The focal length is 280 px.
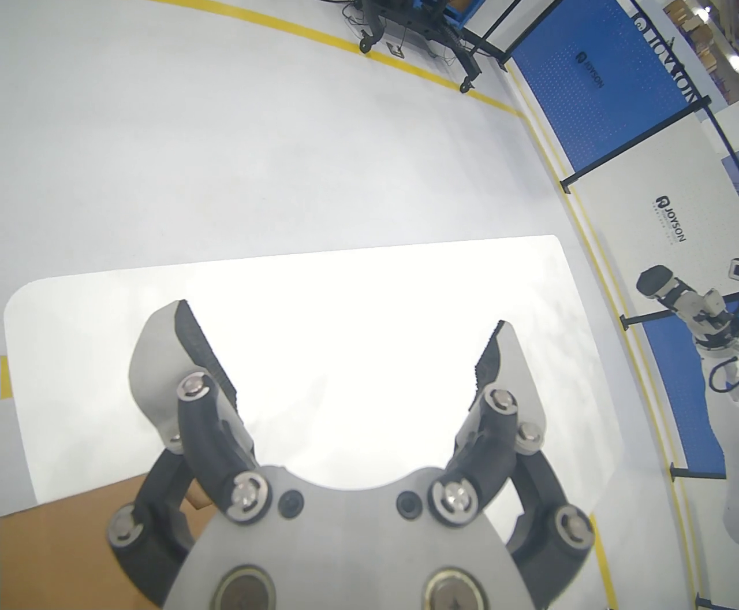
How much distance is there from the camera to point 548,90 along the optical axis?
8.413 feet

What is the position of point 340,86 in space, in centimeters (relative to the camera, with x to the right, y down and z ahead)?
(-6.8, -117.0, 140.8)

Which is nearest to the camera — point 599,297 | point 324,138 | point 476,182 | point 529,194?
point 324,138

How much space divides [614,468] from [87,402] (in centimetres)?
98.5

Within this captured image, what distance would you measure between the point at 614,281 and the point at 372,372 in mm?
3249

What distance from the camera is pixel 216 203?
927mm

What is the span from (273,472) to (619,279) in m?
3.454

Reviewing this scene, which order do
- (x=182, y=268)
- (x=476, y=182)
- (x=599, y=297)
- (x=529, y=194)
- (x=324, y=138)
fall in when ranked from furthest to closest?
(x=599, y=297) → (x=529, y=194) → (x=476, y=182) → (x=324, y=138) → (x=182, y=268)

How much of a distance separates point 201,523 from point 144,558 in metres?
0.192

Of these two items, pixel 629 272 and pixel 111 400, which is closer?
pixel 111 400

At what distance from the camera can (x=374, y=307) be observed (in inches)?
14.18

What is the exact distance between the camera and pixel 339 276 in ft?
1.128

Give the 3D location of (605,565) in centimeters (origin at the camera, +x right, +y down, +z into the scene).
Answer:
(148.9, 151.2, 142.5)

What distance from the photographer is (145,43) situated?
95.0cm

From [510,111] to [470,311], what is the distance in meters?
3.071

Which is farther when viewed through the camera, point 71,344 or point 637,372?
point 637,372

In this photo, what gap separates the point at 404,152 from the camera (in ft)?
4.957

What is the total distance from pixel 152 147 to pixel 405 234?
1.042 meters

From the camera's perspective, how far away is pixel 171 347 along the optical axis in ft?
0.289

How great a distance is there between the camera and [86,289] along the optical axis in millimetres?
214

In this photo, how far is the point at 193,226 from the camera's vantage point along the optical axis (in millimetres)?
869

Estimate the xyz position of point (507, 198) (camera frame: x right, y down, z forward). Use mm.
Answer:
(1118, -808, 1969)
